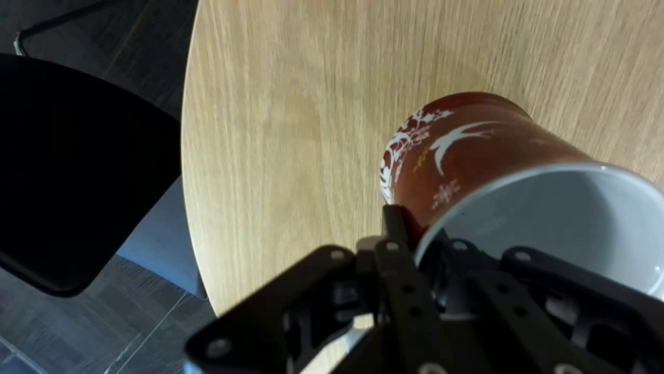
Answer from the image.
Can you measure the dark red ceramic mug at <485, 143> to the point at <423, 88>, in cm?

Around 8.8cm.

I'd like the distance from the camera to the point at <377, 224>. (in cm)

Around 27.8cm.

Determine whether the dark red ceramic mug at <485, 143> is positioned at a distance of less than 20cm from the camera. Yes or no?

Yes.

What's the camera depth reading for the point at <606, 57>, in cm?

Around 19.6cm.

Which one is less deep in the scene, the point at <547, 259> or the point at <423, 88>?

The point at <547, 259>.

I want to know how far the point at <242, 52> is from the camera. (in cm)

Around 24.0cm.

